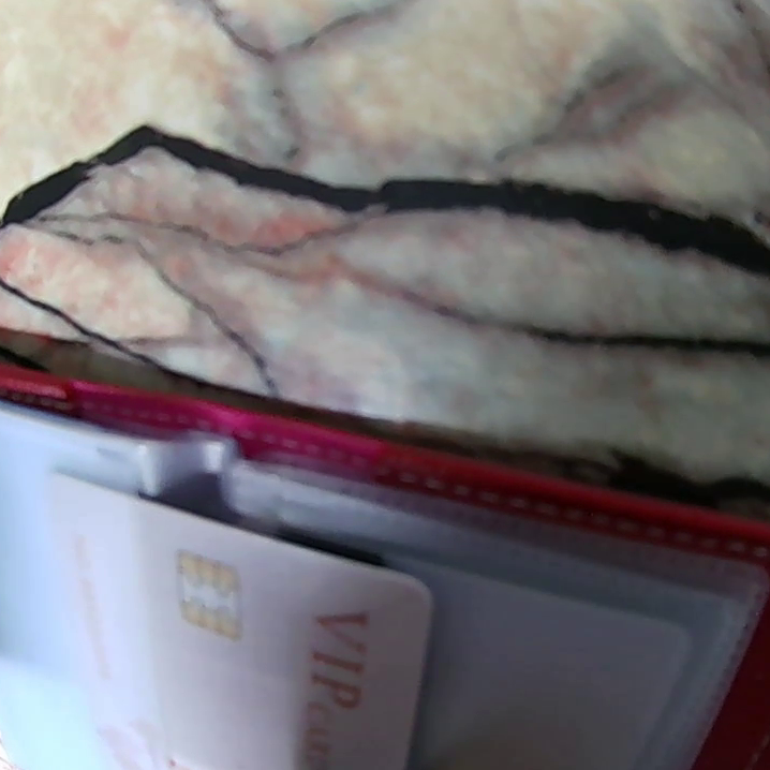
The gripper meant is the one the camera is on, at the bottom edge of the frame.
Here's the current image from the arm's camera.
The lateral and vertical move bringing the gripper in line with the sleeves located at 8,572 is 5.9 centimetres to the left and 1.3 centimetres up.
The arm's lateral step to align the jaws with the pale credit card located at 336,650 is 0.4 centimetres to the left.
In the wrist view, the vertical jog that puts the tool tip in line with the pale credit card located at 336,650 is 2.2 centimetres up.
Along where the gripper points, the separation between its tips and the sleeves located at 8,572 is 2.5 centimetres.
